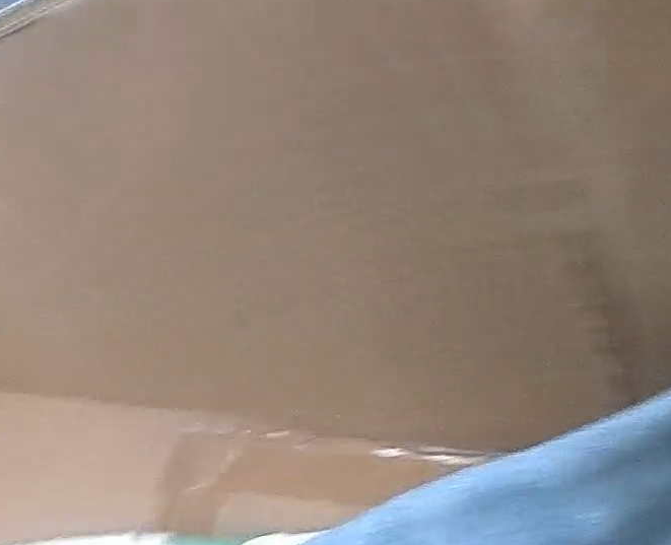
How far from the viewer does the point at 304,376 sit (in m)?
0.29

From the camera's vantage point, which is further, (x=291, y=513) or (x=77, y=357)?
(x=77, y=357)

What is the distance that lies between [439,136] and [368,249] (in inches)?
2.16

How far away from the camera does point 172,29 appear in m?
0.17

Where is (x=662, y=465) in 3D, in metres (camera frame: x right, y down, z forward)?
(0.096, 0.053, 0.199)

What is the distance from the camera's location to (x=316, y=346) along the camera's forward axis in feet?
0.89

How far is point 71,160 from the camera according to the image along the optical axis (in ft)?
0.75

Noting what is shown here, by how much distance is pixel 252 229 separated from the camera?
0.23m

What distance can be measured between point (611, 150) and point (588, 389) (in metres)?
0.10

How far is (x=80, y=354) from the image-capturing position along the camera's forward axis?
0.36m

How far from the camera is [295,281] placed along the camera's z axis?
241 mm

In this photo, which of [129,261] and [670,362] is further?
[129,261]

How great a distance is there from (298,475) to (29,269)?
0.15 meters

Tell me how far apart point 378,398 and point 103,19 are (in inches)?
6.92

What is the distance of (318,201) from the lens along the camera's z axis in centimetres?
20.1

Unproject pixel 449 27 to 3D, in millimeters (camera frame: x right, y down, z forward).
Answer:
(20, -47, 136)

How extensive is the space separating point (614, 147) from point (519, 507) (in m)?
0.13

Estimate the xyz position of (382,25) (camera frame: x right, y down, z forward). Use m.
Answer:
(0.008, -0.050, 0.143)

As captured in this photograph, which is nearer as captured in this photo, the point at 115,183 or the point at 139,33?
the point at 139,33

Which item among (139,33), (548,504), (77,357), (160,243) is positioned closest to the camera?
(139,33)

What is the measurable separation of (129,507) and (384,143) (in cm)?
25.5

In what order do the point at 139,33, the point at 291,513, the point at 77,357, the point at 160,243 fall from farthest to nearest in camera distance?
the point at 77,357
the point at 291,513
the point at 160,243
the point at 139,33

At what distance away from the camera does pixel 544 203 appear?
0.548ft
